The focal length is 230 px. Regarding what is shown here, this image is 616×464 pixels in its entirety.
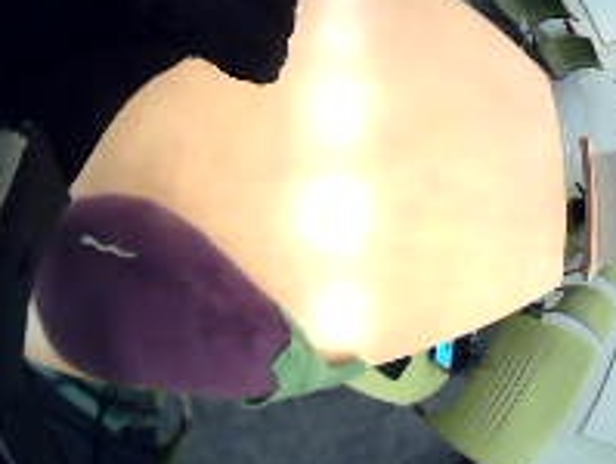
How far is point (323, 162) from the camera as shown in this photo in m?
0.166

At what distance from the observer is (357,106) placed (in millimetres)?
172

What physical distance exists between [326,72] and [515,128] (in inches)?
11.07

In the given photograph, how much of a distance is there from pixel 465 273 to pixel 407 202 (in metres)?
0.112

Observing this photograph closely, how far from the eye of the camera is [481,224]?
0.214 meters

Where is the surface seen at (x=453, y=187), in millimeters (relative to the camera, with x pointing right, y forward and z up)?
(141, 200, 46)

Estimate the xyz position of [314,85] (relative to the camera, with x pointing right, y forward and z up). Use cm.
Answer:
(0.1, 16.2, 11.2)

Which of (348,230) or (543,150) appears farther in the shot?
(543,150)

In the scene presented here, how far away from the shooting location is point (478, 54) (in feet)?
0.682

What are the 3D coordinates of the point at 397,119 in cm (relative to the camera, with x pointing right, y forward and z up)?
(7.4, 18.1, 9.9)

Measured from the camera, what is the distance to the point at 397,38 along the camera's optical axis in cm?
17.7

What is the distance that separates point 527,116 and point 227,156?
425mm

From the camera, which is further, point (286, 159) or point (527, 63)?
point (527, 63)

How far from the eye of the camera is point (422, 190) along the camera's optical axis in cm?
19.0

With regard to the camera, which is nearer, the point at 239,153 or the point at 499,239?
the point at 239,153

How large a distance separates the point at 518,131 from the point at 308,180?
32.2 cm

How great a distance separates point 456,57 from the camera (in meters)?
0.197

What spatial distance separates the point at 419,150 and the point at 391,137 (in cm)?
3.1

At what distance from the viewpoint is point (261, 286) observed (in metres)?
0.162

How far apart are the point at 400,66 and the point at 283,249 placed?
0.197 metres

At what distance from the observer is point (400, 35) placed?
0.585ft
